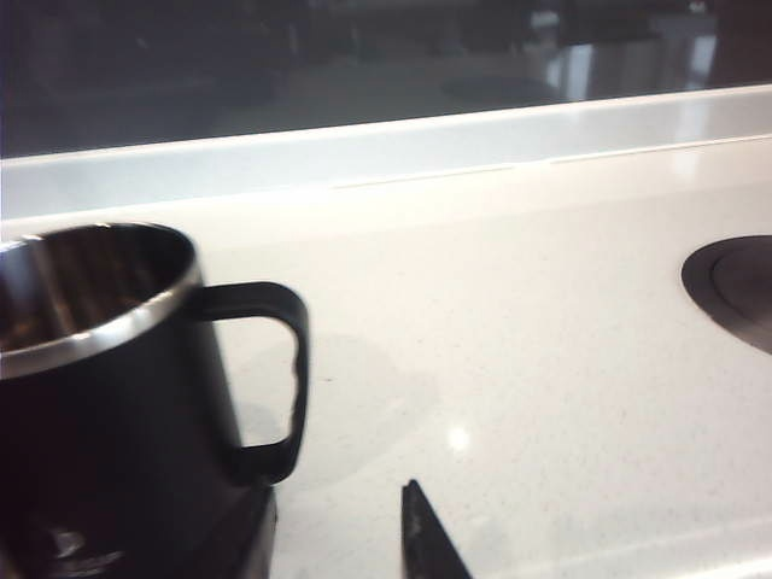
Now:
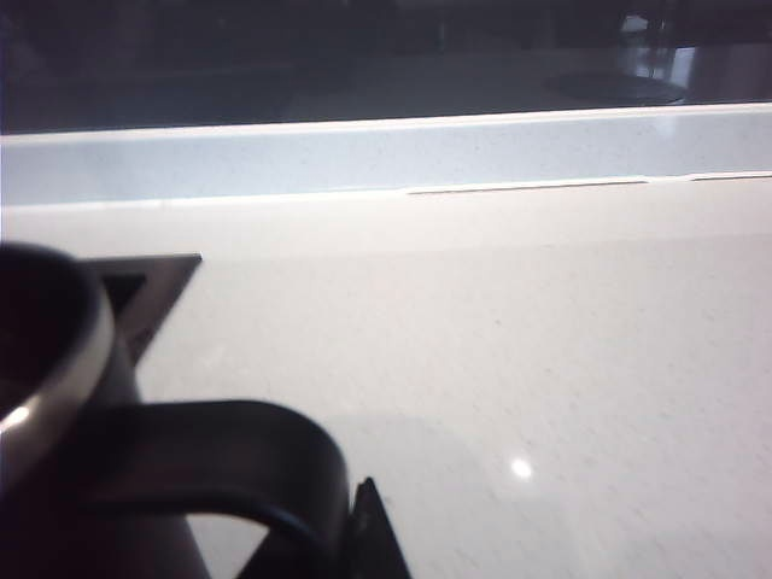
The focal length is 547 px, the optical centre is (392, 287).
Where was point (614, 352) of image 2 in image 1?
[483, 284]
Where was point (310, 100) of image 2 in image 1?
[246, 116]
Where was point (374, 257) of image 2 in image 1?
[309, 237]
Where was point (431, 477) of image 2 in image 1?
[355, 365]
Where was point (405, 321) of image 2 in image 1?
[335, 278]
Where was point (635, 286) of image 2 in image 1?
[504, 242]
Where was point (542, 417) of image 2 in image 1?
[430, 326]
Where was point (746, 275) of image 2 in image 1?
[583, 228]
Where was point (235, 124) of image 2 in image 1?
[183, 139]
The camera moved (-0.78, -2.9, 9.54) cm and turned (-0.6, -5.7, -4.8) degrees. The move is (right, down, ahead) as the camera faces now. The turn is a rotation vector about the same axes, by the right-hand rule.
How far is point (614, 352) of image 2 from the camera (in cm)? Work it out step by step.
Same point in image 1: (483, 284)
Lens distortion: small
With the camera's turn undone = (483, 284) rotated by (0.6, 5.7, 4.8) degrees = (540, 288)
Shift in x = 540 - 614 = -74 px
Pixels from centre = 540 - 392 = 148 px
Depth = (focal length * move right - pixels from centre * move ahead) / shift = (547 * (-0.78) - 148 * 9.54) / (-74) = (-426.66 - 1411.92) / (-74) = -1838.58 / (-74) = 24.8 cm
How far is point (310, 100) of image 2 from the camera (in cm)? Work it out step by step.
Same point in image 1: (246, 116)
Lens distortion: small
With the camera's turn undone = (246, 116) rotated by (0.6, 5.7, 4.8) degrees = (317, 104)
Shift in x = 317 - 310 = 7 px, too small to triangulate
Depth by eye: about 43.4 cm
